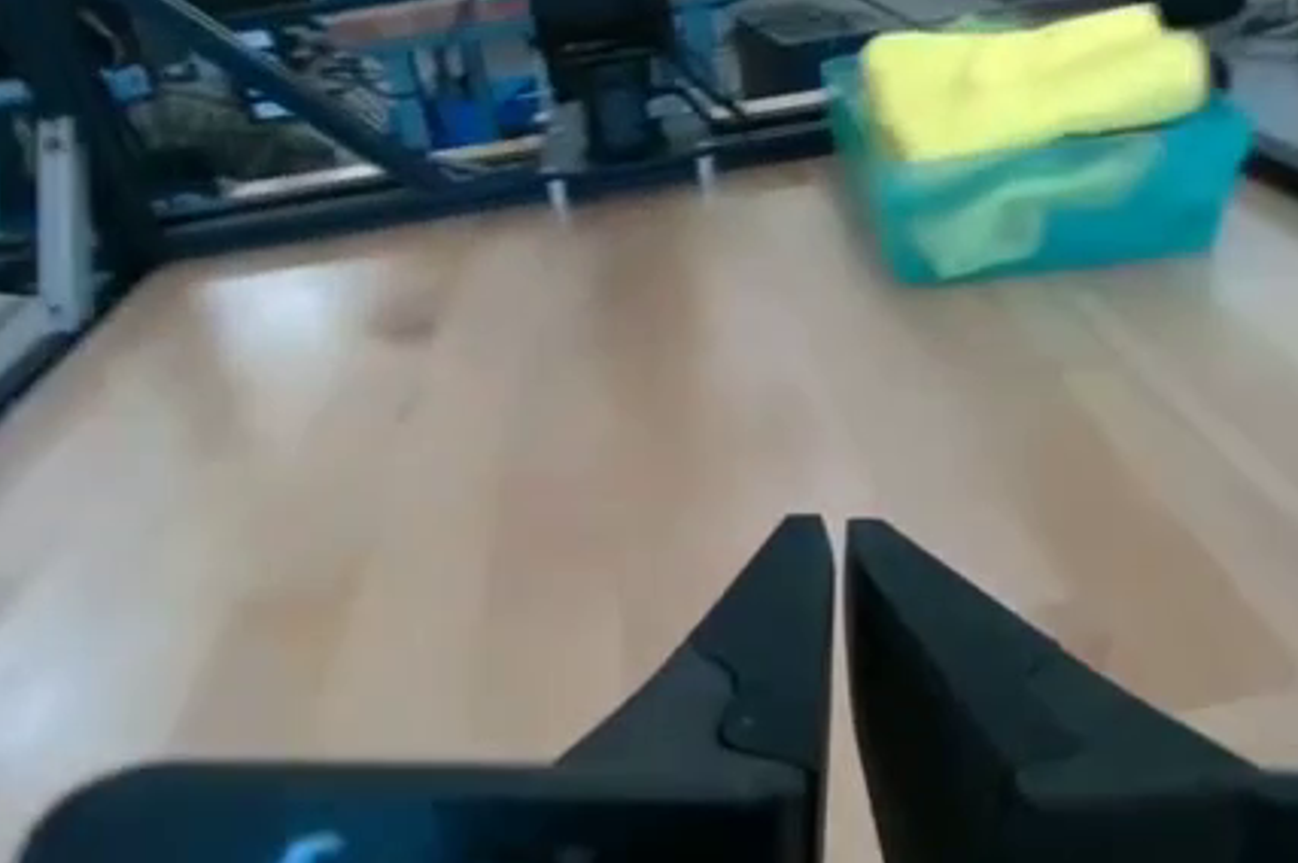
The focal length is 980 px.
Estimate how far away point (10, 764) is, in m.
0.28
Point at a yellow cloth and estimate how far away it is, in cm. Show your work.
Position in the image: (971, 92)
Edges: (868, 102), (1206, 63)
Apparent size = √((1206 − 868)² + (102 − 63)²) = 340 px
Actual size ≈ 16.5 cm
Distance = focal length × actual size ÷ apparent size = 980 × 16.5 ÷ 340 = 47.6 cm
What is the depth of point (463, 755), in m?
0.27
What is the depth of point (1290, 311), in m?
0.43
